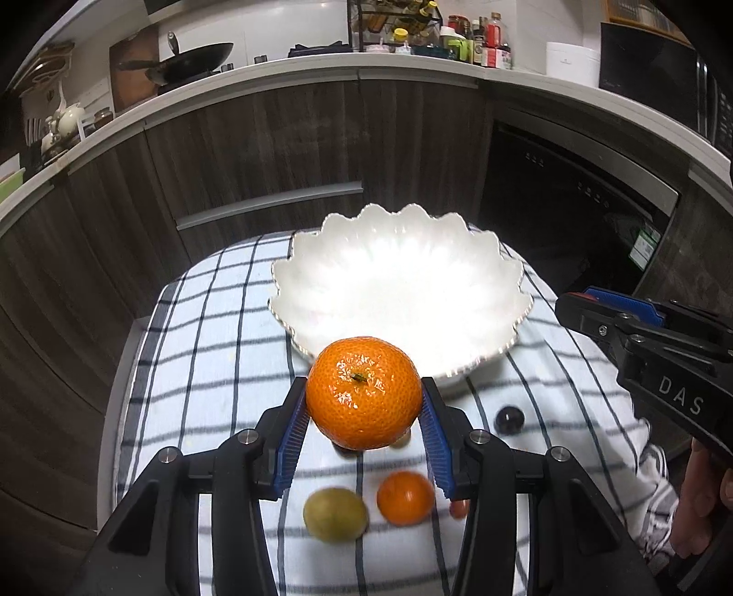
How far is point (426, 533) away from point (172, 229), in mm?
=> 939
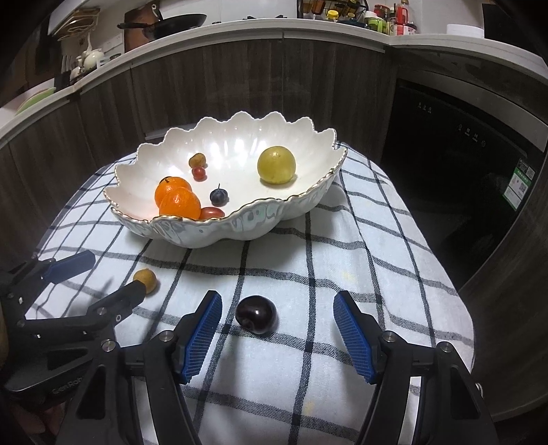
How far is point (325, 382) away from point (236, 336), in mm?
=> 70
